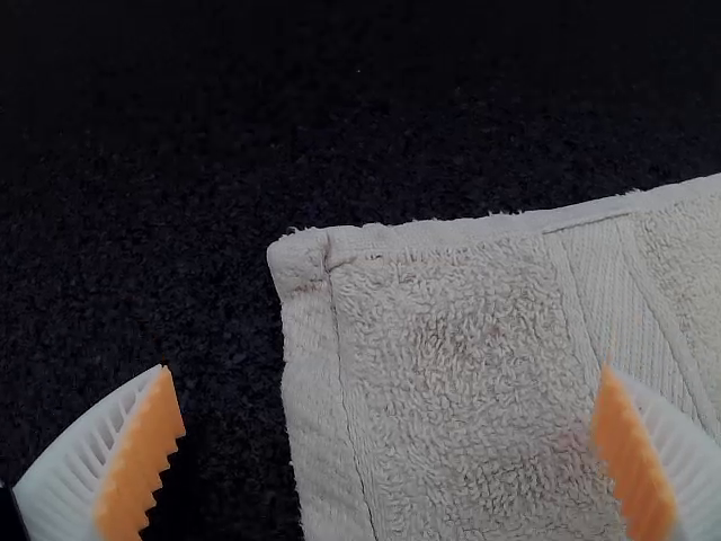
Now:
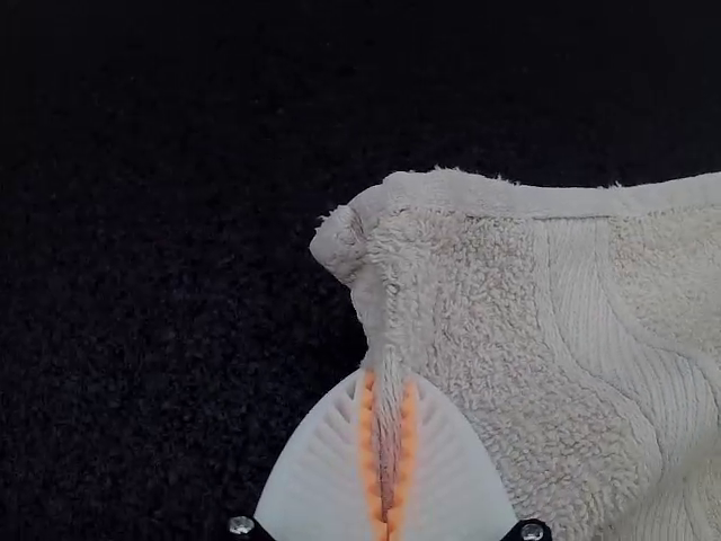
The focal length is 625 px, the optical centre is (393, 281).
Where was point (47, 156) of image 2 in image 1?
[31, 210]
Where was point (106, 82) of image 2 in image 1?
[99, 116]
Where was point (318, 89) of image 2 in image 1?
[349, 131]
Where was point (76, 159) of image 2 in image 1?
[61, 216]
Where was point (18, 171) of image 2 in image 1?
out of view
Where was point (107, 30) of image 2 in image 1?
[104, 49]
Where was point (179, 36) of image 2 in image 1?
[186, 58]
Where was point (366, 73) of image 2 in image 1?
[408, 110]
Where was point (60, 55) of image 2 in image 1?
[50, 79]
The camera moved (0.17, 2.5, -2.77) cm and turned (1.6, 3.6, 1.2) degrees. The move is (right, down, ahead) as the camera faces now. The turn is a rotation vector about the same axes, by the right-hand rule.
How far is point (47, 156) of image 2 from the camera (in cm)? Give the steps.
In image 1: (31, 210)
Lens distortion: too large to triangulate
Estimated depth ≈ 15.7 cm
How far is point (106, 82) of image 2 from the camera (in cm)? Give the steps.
In image 1: (99, 116)
Lens distortion: too large to triangulate
Estimated depth ≈ 17.5 cm
